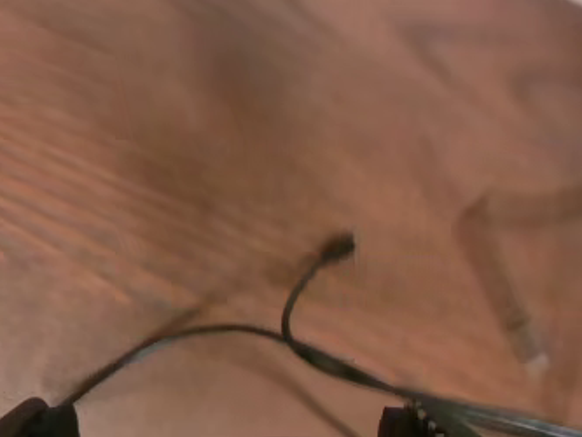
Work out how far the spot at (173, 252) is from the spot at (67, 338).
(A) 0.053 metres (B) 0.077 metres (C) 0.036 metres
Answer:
B
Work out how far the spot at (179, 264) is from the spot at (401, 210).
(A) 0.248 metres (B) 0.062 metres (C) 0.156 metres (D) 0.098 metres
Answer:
C
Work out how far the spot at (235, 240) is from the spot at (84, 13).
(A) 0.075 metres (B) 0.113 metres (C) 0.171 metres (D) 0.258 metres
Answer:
C
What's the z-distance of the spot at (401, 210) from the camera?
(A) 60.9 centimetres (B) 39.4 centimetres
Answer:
B
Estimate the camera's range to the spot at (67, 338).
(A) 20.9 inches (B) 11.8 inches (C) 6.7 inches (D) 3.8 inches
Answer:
B
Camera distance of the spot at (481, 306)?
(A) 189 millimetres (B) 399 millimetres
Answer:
B
